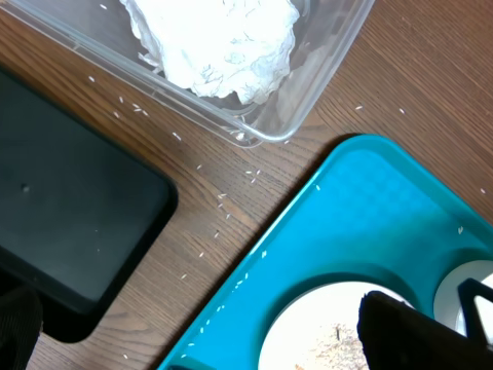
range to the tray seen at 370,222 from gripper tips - 31.5 cm
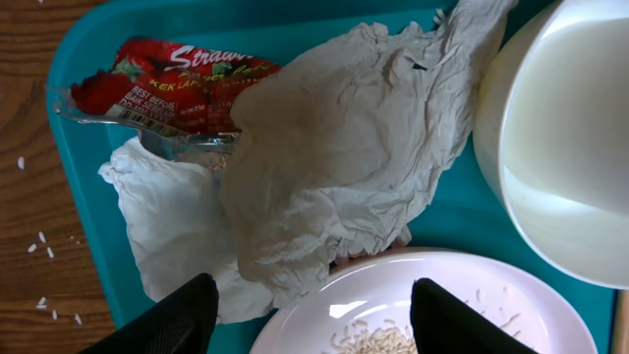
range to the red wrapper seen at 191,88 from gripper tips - 8.9 cm
